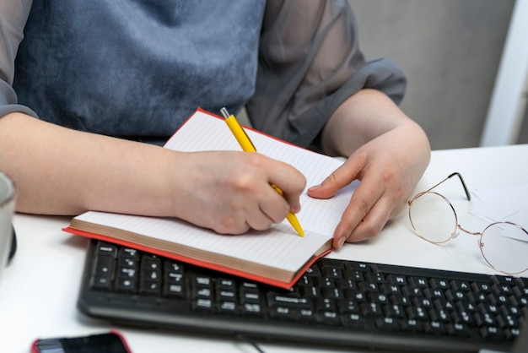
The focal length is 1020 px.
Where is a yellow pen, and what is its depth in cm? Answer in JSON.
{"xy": [250, 149], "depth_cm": 93.0}
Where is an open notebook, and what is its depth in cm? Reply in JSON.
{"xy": [234, 251], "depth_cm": 86.5}
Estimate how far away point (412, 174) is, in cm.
105.8
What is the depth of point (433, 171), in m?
1.169
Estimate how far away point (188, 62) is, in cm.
115.3
